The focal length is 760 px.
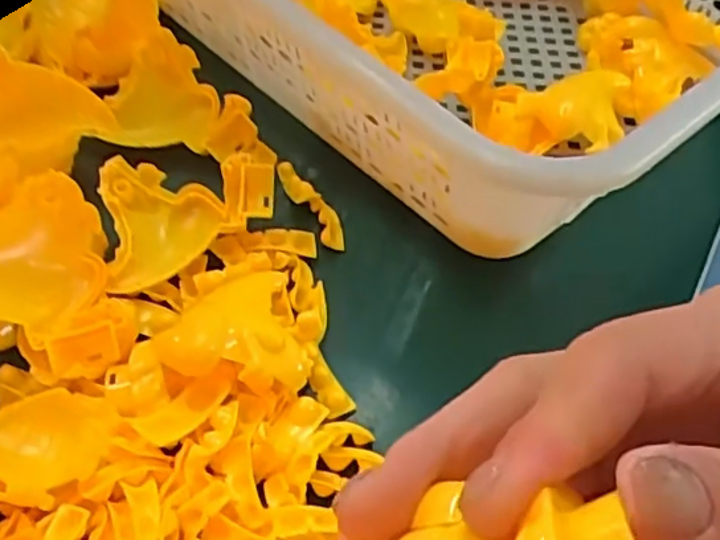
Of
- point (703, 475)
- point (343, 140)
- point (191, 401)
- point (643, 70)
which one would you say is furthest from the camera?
point (643, 70)

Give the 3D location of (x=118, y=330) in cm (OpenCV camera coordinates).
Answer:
(-8.3, 2.1, 26.2)

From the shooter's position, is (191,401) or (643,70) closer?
(191,401)

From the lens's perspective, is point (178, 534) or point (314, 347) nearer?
point (178, 534)

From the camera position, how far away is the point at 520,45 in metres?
0.434

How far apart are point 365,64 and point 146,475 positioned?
161 mm

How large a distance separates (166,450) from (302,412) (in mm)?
47

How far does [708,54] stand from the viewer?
0.394 meters

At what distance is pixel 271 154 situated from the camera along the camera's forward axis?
0.354 m

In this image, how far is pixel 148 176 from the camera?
0.323 meters

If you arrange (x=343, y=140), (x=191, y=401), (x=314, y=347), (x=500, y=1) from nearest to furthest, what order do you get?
1. (x=191, y=401)
2. (x=314, y=347)
3. (x=343, y=140)
4. (x=500, y=1)

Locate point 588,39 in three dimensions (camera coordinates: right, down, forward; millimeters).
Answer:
(126, -127, 421)

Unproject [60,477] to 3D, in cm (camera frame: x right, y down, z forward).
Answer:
(-9.5, 6.6, 24.3)

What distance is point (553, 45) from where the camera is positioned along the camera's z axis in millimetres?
436

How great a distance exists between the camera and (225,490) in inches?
9.34

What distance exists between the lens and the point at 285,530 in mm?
236

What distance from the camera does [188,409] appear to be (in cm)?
25.7

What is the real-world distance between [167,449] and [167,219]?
10.8 centimetres

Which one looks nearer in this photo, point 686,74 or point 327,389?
point 327,389

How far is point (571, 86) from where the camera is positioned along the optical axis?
1.195 feet

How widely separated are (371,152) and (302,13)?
6.4 centimetres

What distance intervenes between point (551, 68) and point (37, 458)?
32.4 cm

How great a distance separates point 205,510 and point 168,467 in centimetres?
2.2
